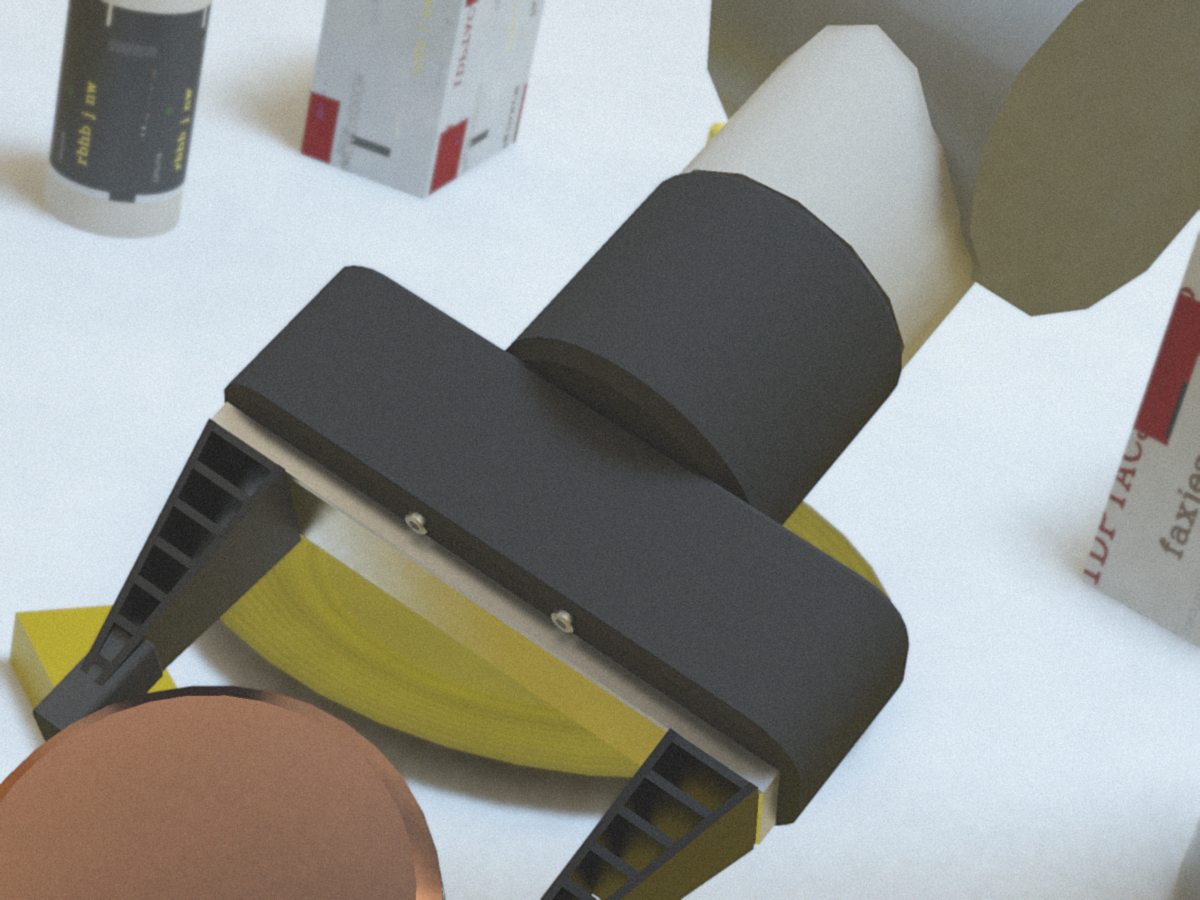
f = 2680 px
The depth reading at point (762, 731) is forty-six centimetres.
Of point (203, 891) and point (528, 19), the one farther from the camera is point (528, 19).
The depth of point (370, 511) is fifty centimetres.
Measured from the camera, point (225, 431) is fifty centimetres away.
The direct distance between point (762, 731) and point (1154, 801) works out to thirty-eight centimetres.
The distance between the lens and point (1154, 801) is eighty-two centimetres.
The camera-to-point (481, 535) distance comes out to forty-eight centimetres.
